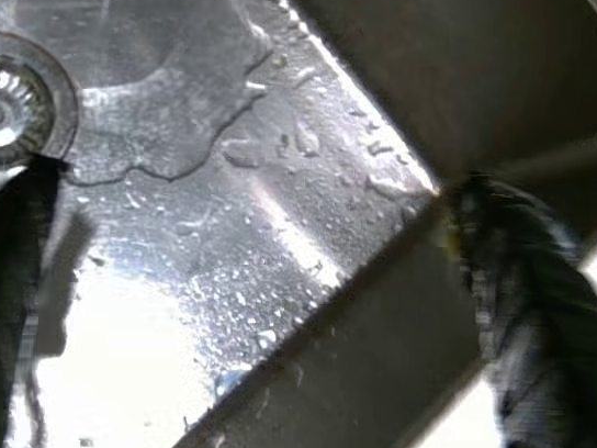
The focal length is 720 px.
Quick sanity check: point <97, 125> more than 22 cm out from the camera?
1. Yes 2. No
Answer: 1
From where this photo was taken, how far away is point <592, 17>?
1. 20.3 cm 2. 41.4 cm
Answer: 2
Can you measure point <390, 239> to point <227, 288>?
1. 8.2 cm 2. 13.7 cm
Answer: 2
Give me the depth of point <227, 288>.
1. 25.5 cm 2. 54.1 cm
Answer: 2
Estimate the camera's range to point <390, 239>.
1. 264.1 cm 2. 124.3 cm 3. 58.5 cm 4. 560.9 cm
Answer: 3
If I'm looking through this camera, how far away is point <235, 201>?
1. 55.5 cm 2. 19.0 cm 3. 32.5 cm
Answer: 1
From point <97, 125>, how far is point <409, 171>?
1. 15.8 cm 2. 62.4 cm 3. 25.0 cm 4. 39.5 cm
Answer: 3
